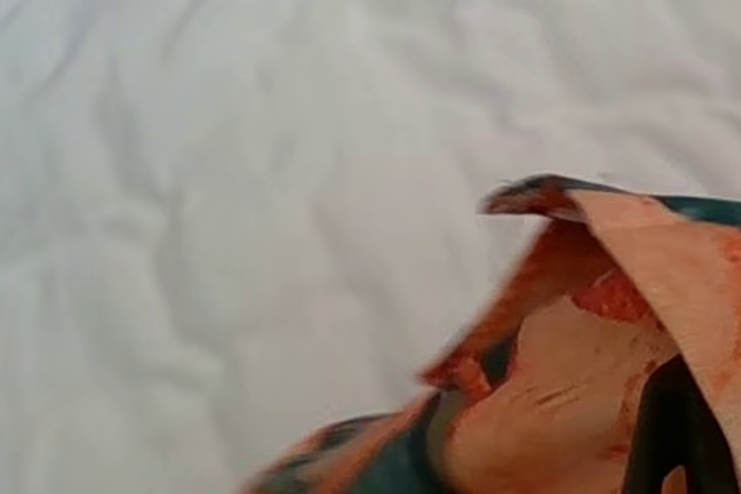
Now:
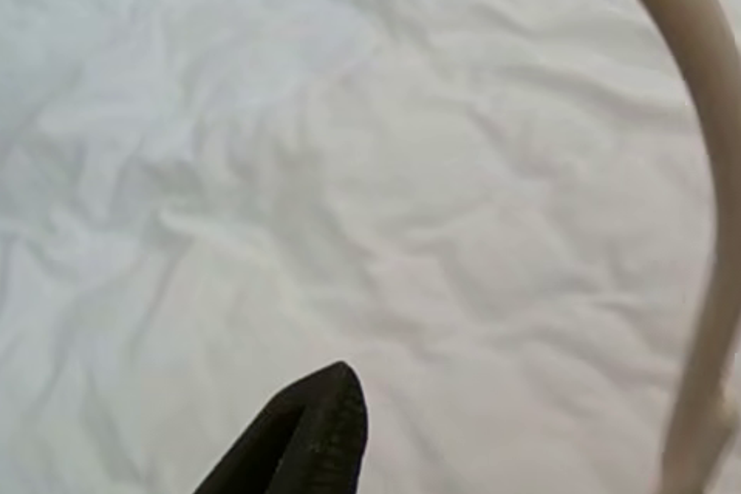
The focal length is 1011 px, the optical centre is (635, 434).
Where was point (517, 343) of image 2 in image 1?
[615, 134]
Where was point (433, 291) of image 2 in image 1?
[528, 55]
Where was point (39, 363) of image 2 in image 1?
[49, 37]
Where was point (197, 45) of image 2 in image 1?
out of view
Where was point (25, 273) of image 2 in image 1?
out of view
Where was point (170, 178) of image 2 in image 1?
out of view
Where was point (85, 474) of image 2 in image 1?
[94, 180]
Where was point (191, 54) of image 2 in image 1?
out of view
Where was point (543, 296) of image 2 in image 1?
[652, 87]
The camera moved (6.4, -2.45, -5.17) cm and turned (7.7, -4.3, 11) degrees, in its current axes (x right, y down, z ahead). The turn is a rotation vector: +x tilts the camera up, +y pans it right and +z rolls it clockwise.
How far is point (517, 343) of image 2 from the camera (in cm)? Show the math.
In image 1: (615, 134)
Lens distortion: small
Without the rotation = (615, 134) rotated by (-7.7, 4.3, -11) degrees = (648, 278)
Shift in x = 648 − 517 = 131 px
Pixels from centre = 648 − 635 = 13 px
Depth = (focal length × move right − pixels from centre × move ahead) / shift = (1011 × 6.4 − 13 × (-5.17)) / 131 = (6470.4 − (-67.21)) / 131 = 6537.61 / 131 = 49.9 cm
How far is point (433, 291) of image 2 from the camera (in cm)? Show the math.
In image 1: (528, 55)
Lens distortion: small
Without the rotation = (528, 55) rotated by (-7.7, 4.3, -11) degrees = (552, 223)
Shift in x = 552 − 433 = 119 px
Pixels from centre = 552 − 635 = -83 px
Depth = (focal length × move right − pixels from centre × move ahead) / shift = (1011 × 6.4 − (-83) × (-5.17)) / 119 = (6470.4 − 429.11) / 119 = 6041.29 / 119 = 50.8 cm
